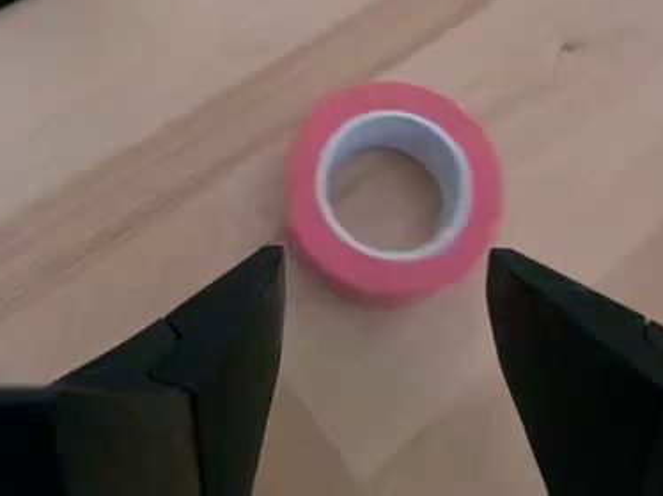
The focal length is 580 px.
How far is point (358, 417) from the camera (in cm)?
15.4
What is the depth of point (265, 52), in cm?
19.1
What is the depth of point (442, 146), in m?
0.158
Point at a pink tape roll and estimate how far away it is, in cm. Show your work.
Pixel: (385, 114)
Endpoints: (395, 84), (395, 303)
Size in pixels = 303 − 84 = 219 px
Actual size ≈ 6.0 cm
Distance from the camera = focal length × actual size / size in pixels = 580 × 6.0 / 219 = 15.9 cm
